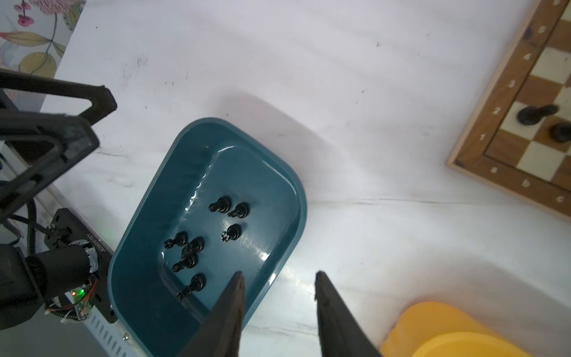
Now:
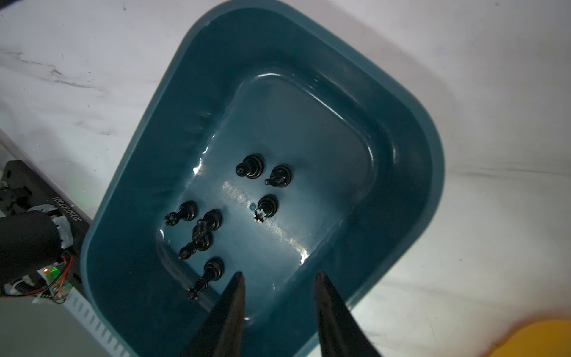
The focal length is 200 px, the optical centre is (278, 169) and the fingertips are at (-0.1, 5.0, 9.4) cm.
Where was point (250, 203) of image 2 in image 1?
[223, 230]
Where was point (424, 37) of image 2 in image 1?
[320, 121]
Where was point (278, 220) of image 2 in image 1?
[241, 241]
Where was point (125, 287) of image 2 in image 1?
[134, 295]
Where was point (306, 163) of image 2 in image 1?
[258, 201]
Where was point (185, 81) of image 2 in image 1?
[177, 157]
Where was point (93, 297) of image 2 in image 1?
[115, 303]
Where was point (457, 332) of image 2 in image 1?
[369, 319]
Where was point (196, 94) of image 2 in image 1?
[184, 163]
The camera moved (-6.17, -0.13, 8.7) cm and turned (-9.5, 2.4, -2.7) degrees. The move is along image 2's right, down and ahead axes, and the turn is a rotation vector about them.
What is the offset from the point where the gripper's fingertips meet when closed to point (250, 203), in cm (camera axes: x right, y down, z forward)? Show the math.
Match in image 1: (223, 230)
Lens distortion: small
Corrected for the turn = (223, 230) rotated by (9.5, -2.4, 2.7) degrees = (214, 193)
Shift in x = 214 - 250 = -36 px
Pixels from centre = 214 - 278 = -64 px
Depth = (focal length * move right - pixels from centre * move ahead) / shift = (200 * (-6.17) - (-64) * 8.7) / (-36) = (-1234 - (-556.8)) / (-36) = -677.2 / (-36) = 18.8 cm
Right of the camera ~ -2.5 cm
Down from the camera ~ 3.0 cm
Offset = (right, down, depth) - fingertips = (-2.5, 3.0, 18.8) - (-0.1, 5.0, 9.4) = (-2.4, -2.0, 9.4) cm
Is that point where the fingertips would close? no
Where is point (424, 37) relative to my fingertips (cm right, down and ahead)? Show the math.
Match in image 1: (320, 121)
Lens distortion: small
Corrected for the turn = (320, 121) rotated by (9.5, -2.4, 2.7) degrees = (316, 87)
Shift in x = 316 - 424 = -108 px
Pixels from centre = 316 - 278 = 38 px
Depth = (focal length * move right - pixels from centre * move ahead) / shift = (200 * (-6.17) - 38 * 8.7) / (-108) = (-1234 - 330.6) / (-108) = -1564.6 / (-108) = 14.5 cm
Right of the camera ~ 10.7 cm
Down from the camera ~ -9.0 cm
Offset = (right, down, depth) - fingertips = (10.7, -9.0, 14.5) - (-0.1, 5.0, 9.4) = (10.8, -14.0, 5.1) cm
Is that point where the fingertips would close? no
